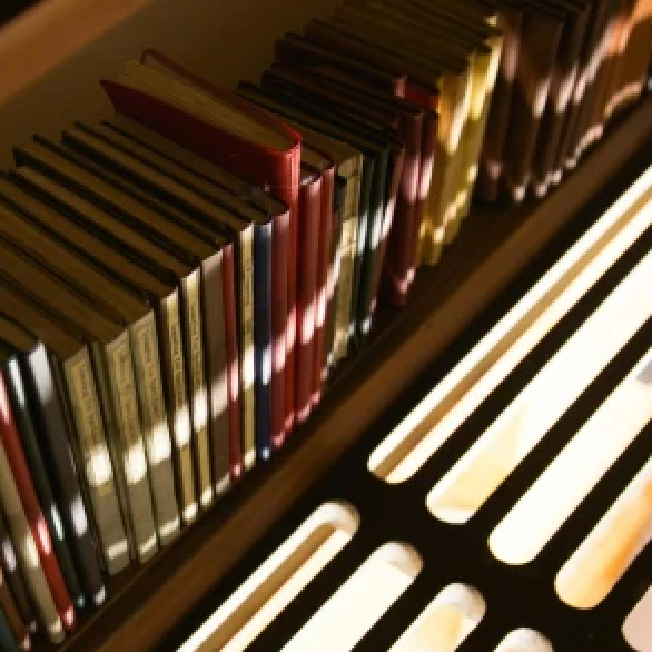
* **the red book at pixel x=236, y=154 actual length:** 30.4 cm.
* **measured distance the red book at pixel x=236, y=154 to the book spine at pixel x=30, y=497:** 30.0 cm.
